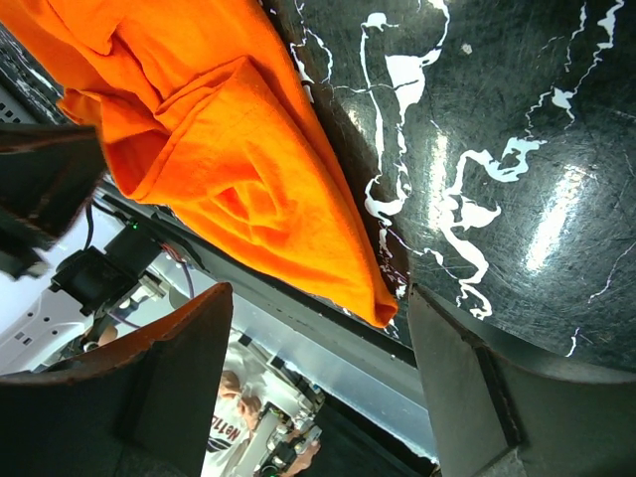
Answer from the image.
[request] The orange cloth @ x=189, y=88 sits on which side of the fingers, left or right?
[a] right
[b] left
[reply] b
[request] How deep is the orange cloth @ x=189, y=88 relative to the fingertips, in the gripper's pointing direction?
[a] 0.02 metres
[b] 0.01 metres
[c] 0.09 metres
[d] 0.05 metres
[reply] c
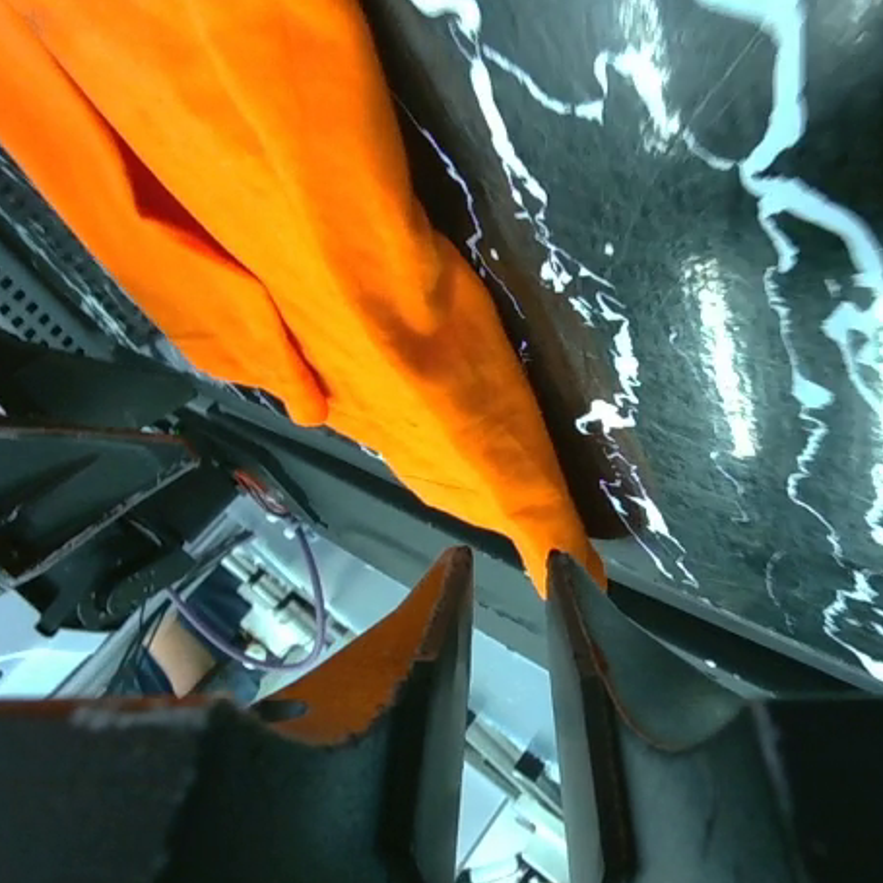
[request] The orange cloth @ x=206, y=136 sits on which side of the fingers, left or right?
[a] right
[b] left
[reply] b
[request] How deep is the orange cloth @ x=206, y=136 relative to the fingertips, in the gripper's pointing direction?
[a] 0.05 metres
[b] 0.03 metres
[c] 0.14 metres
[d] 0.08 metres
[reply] d
